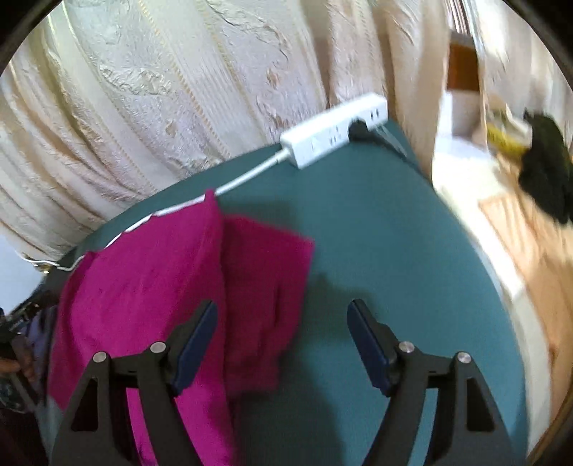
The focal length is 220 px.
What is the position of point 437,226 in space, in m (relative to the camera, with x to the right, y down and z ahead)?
(0.141, -0.015, 0.165)

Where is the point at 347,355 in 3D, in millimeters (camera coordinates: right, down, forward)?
(45, 79, 135)

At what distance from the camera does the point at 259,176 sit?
0.286 meters

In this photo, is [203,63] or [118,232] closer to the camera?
[203,63]

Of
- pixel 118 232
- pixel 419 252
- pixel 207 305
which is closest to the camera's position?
pixel 207 305

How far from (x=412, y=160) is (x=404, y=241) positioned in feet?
0.433

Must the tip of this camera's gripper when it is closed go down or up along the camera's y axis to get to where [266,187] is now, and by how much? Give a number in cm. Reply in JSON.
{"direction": "up", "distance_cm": 10.5}

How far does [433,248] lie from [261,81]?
290 mm

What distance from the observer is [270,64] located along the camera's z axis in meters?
0.227

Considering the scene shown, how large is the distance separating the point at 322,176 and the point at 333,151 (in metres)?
0.051

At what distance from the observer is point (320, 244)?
19.8 centimetres

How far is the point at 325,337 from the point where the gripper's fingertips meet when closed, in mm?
49

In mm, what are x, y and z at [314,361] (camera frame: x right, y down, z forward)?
(23, 84, 141)

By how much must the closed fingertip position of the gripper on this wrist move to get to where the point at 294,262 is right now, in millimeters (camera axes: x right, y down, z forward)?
(9, -19, 58)

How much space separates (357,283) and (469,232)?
0.159 metres

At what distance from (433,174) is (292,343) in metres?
0.278

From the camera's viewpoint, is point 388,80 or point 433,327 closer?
point 433,327

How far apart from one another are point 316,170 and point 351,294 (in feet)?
0.531

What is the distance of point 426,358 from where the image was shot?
6.4cm

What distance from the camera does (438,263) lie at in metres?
0.147

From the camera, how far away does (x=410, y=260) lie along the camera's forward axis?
15.8cm

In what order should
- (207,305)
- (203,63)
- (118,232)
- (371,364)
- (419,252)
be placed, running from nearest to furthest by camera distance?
(371,364)
(207,305)
(419,252)
(203,63)
(118,232)

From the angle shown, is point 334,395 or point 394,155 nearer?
point 334,395

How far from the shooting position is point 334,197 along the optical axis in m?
0.226

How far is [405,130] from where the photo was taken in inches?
10.81

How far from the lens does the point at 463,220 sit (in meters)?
0.194

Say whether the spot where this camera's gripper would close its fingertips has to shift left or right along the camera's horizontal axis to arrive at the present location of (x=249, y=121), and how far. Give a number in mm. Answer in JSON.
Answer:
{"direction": "left", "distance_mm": 51}
